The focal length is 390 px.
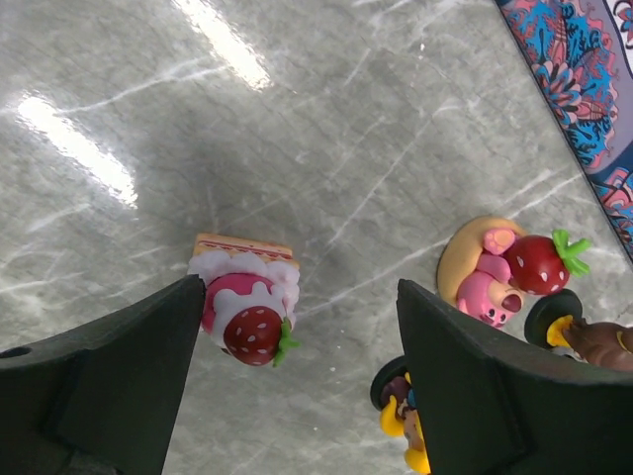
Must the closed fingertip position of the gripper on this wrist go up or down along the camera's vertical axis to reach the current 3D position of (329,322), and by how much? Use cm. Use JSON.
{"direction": "down", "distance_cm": 2.9}

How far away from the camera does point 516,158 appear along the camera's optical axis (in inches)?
8.72

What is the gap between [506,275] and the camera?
197 millimetres

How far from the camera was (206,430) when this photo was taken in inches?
8.79

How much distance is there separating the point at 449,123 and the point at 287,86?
88 millimetres

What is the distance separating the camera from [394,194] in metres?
0.208

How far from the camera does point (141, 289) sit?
18.8 cm

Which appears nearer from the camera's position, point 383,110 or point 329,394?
point 383,110

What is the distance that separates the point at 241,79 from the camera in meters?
0.170

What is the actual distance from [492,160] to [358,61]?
0.096 m

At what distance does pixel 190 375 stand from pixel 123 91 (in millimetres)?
145

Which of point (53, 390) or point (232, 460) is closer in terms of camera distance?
point (53, 390)

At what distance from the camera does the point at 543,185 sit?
9.16 inches

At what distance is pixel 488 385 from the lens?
7.0 centimetres

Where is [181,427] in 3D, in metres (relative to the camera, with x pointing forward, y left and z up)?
(0.218, 0.076, -0.106)

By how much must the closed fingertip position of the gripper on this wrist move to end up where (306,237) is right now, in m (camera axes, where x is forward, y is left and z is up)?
(0.053, -0.001, 0.019)

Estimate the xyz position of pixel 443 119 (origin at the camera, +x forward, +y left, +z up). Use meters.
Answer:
(0.202, -0.067, 0.063)

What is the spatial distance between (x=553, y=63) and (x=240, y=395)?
9.73 inches

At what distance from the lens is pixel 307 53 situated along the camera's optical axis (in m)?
0.174

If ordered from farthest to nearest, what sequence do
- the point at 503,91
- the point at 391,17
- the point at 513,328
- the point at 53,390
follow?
the point at 513,328
the point at 503,91
the point at 391,17
the point at 53,390

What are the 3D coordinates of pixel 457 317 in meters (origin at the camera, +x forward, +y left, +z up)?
(0.101, -0.037, -0.020)

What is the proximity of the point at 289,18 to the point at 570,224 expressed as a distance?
0.697ft

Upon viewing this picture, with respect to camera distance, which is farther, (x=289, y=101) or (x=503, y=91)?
(x=503, y=91)

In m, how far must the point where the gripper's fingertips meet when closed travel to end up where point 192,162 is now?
0.077

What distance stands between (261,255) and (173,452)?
0.137 meters

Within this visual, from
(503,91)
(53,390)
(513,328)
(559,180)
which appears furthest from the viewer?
(513,328)

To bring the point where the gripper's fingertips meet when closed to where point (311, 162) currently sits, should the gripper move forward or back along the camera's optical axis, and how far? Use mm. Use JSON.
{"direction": "forward", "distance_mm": 41}
